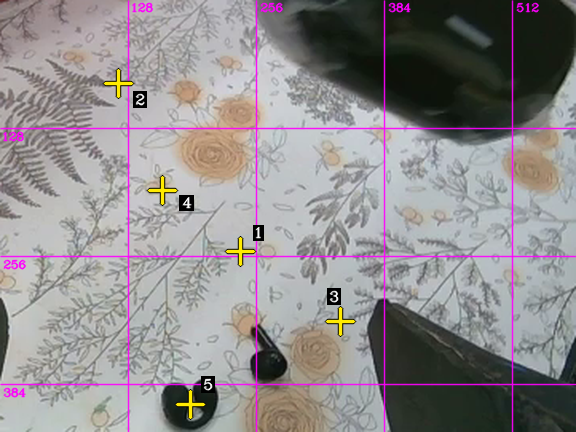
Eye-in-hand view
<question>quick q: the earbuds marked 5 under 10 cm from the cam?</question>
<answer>No.</answer>
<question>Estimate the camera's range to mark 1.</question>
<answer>35.6 cm.</answer>
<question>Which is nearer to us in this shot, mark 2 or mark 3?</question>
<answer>Mark 3.</answer>
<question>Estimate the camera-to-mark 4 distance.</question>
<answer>36.7 cm.</answer>
